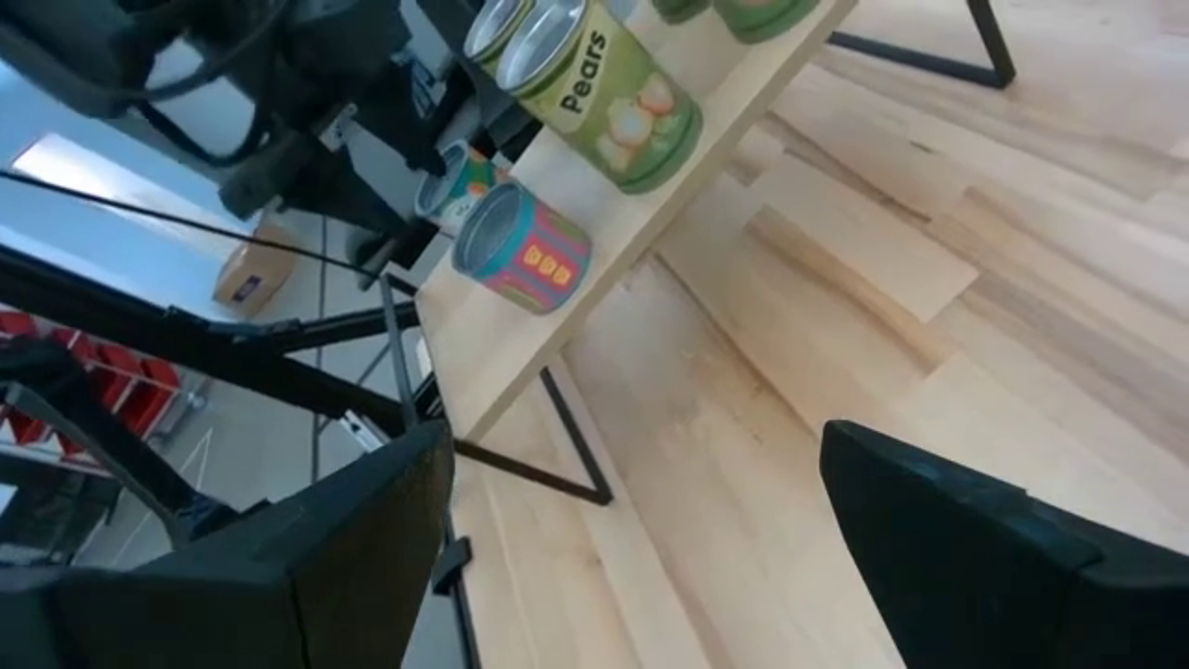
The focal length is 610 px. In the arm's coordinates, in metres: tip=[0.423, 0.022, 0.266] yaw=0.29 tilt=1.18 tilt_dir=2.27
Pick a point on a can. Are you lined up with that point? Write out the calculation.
Can: at (584, 77)
Going straight down, the gripper lands at: (1041, 652)
Error right in the picture ≈ -0.053 m
Error up in the picture ≈ 0.235 m
Picture right, in the arm's axes = (cos(yaw), sin(yaw)) = (cos(0.29), sin(0.29)) = (0.958, 0.286)
Picture up, in the arm's axes = (-sin(yaw), cos(yaw)) = (-0.286, 0.958)
Move = error right × picture right + error up × picture up = -0.053 × (0.958, 0.286) + 0.235 × (-0.286, 0.958) = (-0.118, 0.210) m
Goal = tip + move = (0.423, 0.022) + (-0.118, 0.210) = (0.305, 0.232) m
Distance to move = √((-0.118)² + 0.210²) = 0.241 m
Lined up (within 0.02 m)? 0.241 ≥ 0.02, so no
